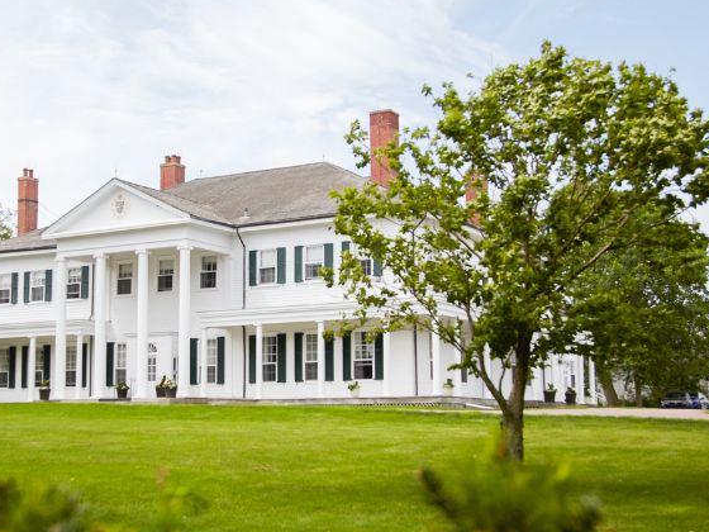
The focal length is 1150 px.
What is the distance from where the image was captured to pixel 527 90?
15.7 m

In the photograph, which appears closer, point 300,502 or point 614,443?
point 300,502

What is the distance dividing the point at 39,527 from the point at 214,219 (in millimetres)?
38814

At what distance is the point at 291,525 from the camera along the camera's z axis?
12.0 meters

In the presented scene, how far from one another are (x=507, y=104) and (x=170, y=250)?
90.5 feet

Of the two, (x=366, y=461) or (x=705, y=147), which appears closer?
(x=705, y=147)

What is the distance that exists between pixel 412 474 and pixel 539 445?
20.1 ft

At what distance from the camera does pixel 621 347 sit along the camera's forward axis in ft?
50.9

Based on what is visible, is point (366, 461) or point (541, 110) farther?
point (366, 461)

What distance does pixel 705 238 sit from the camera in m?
15.7

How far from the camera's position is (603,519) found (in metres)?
2.79

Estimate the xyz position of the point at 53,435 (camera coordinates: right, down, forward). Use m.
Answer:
(-5.86, 3.30, 22.16)

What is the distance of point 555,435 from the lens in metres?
25.3

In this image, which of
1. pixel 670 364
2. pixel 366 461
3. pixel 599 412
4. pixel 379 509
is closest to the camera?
pixel 379 509

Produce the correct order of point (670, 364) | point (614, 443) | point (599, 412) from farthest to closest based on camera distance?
point (670, 364) > point (599, 412) > point (614, 443)

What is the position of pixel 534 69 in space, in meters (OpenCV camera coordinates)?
(2.38, -2.62, 15.58)

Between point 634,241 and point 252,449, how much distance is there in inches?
297

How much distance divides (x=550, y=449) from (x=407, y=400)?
55.5ft

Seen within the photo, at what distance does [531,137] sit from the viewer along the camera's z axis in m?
15.2

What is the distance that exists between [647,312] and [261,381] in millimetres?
24613

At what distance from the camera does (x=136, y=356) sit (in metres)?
42.5

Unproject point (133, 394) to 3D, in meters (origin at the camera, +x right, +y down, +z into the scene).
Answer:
(-8.05, 4.69, 41.61)

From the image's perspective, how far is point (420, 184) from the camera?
51.3ft
